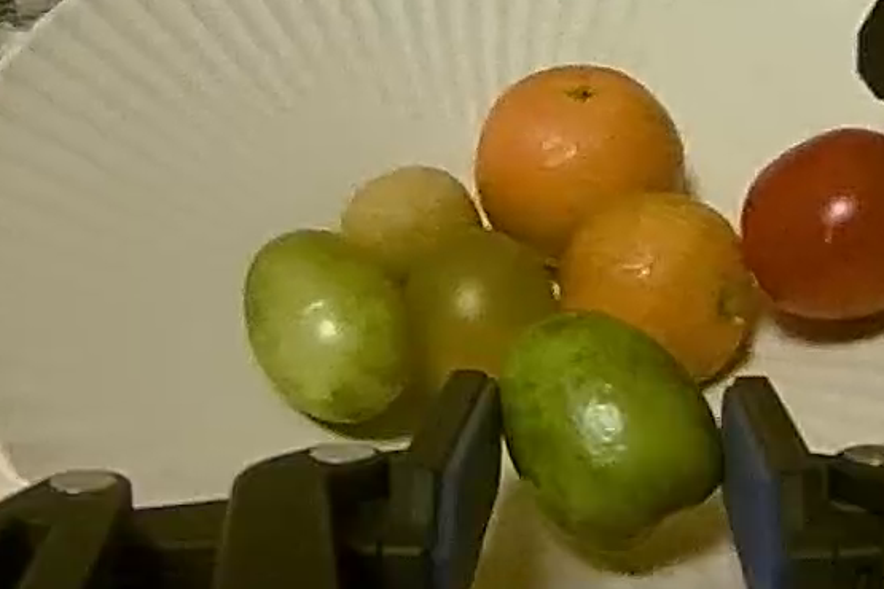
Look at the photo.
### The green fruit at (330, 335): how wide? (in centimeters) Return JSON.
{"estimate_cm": 2.5}

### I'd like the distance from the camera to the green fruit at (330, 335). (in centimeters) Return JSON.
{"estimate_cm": 17.8}

